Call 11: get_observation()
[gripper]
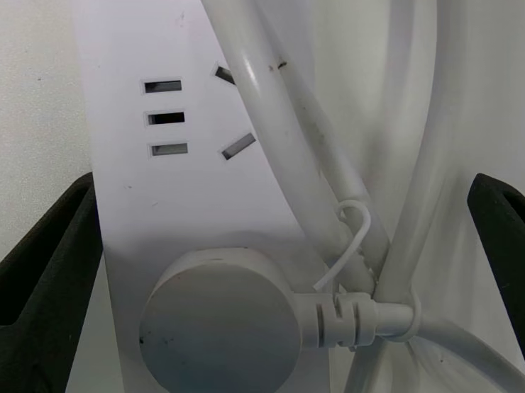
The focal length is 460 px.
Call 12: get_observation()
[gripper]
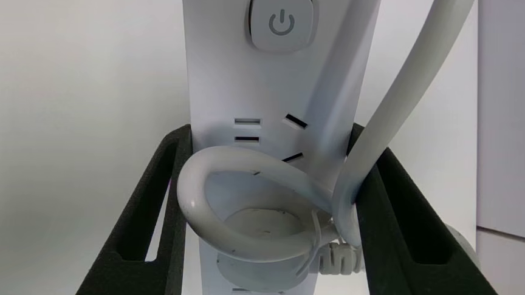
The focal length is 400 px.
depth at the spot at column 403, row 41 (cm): 30.8
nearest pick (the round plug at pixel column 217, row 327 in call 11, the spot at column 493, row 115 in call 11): round plug at pixel column 217, row 327 in call 11
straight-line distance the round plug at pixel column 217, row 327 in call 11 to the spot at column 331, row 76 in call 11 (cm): 8.0
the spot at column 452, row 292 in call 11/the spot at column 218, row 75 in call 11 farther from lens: spot at column 452, row 292 in call 11
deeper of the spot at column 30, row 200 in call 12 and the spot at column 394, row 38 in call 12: spot at column 394, row 38 in call 12
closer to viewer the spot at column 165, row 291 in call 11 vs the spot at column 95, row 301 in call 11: spot at column 165, row 291 in call 11
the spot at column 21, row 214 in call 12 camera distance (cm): 20.4
